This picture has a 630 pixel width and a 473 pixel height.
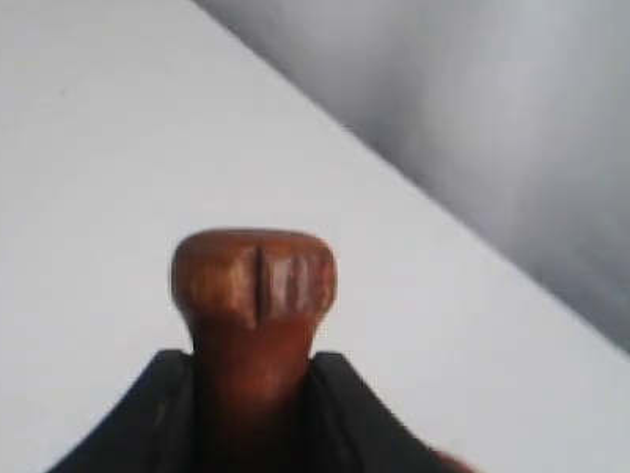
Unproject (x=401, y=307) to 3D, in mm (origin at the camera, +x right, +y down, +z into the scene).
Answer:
(60, 50, 553)

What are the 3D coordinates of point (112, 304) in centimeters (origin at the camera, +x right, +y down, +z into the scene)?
(-13.7, 4.6, 51.5)

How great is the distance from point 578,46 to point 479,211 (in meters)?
0.183

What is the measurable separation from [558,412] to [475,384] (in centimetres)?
5.1

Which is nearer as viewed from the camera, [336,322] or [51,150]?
[336,322]

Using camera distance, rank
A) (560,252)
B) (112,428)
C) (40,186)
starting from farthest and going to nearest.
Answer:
(560,252), (40,186), (112,428)

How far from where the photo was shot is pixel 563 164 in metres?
0.644

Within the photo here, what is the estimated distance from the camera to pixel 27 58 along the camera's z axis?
0.747 metres

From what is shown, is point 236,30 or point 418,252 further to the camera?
point 236,30

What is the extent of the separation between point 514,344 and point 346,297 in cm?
11.6

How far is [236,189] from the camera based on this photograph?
24.93 inches

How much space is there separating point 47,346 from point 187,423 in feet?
1.380

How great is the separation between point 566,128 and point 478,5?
12.1cm

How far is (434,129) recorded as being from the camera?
2.396 ft

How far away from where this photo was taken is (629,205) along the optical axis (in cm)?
61.4

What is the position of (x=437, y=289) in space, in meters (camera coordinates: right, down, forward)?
(0.088, 0.039, 0.573)

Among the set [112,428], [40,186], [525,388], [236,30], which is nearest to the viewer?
[112,428]

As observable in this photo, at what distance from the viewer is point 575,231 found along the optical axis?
659 mm

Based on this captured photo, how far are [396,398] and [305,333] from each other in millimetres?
394

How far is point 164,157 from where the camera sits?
2.144 ft

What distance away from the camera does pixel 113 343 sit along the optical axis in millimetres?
489

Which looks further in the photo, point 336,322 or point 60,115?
point 60,115

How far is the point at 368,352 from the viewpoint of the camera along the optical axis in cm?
51.7
